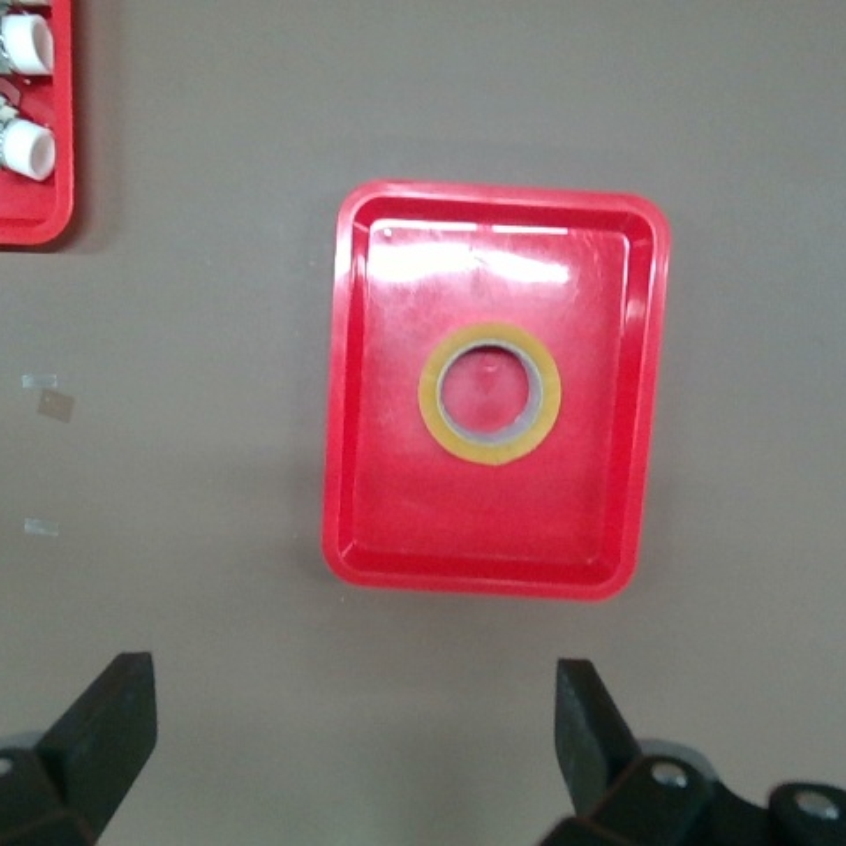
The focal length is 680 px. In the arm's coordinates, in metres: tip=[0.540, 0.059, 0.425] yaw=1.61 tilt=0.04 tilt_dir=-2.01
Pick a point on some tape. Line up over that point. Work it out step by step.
Tape: at (504, 445)
Going straight down, the gripper lands at: (405, 446)
Error right in the image ~ 0.080 m
Error up in the image ~ 0.006 m
Image right, in the arm's axes = (cos(yaw), sin(yaw)) = (cos(1.61), sin(1.61)) = (-0.039, 0.999)
Image up, in the arm's axes = (-sin(yaw), cos(yaw)) = (-0.999, -0.039)
Move = error right * image right + error up * image up = 0.080 * (-0.039, 0.999) + 0.006 * (-0.999, -0.039) = (-0.009, 0.080) m
New position = tip + move = (0.540, 0.059) + (-0.009, 0.080) = (0.531, 0.139) m
Length of the move = sqrt((-0.009)**2 + 0.080**2) = 0.081 m
Lined up to begin with (within 0.02 m)? 0.081 >= 0.02, so no
